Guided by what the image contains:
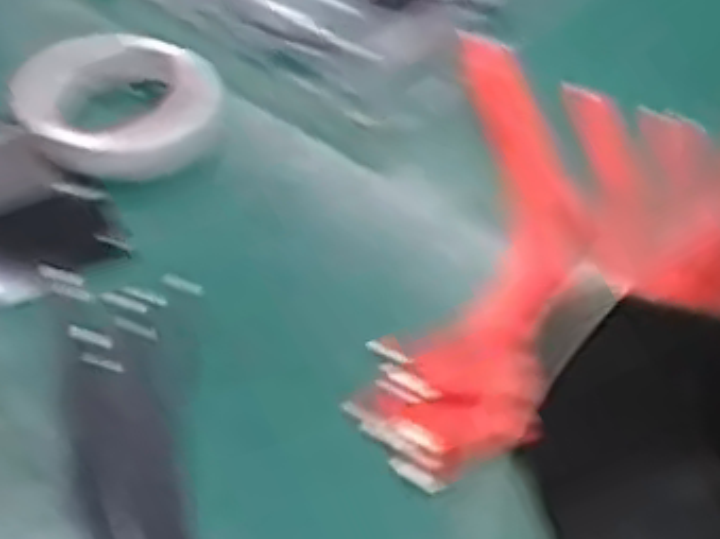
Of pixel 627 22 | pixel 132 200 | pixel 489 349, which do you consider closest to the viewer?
pixel 489 349

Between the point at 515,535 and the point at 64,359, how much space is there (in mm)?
218

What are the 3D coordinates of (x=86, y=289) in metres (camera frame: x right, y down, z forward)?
(-0.128, 0.010, 0.586)

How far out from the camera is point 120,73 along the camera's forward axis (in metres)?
0.673

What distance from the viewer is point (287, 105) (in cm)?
67.7

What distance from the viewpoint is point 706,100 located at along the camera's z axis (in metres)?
0.801

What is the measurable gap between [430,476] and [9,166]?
29.0 centimetres

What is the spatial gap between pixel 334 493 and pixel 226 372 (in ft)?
0.286

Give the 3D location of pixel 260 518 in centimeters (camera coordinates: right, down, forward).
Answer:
(-4.1, 10.3, 50.6)

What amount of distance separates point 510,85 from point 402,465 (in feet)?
0.830

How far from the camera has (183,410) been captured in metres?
0.542

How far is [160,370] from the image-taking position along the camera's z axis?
21.75 inches

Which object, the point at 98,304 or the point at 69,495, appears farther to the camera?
the point at 98,304

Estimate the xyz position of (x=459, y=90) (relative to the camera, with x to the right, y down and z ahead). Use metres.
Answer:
(0.055, -0.097, 0.678)

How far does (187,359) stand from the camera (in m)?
0.561

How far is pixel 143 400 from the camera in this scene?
1.769 feet

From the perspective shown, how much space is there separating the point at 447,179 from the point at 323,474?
7.84 inches

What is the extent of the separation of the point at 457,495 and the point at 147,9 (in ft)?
1.308

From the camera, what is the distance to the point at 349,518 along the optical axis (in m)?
0.497

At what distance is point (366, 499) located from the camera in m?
0.502

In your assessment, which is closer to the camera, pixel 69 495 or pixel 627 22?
pixel 69 495

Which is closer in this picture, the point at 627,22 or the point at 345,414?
the point at 345,414

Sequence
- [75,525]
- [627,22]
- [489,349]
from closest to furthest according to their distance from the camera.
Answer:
[75,525], [489,349], [627,22]
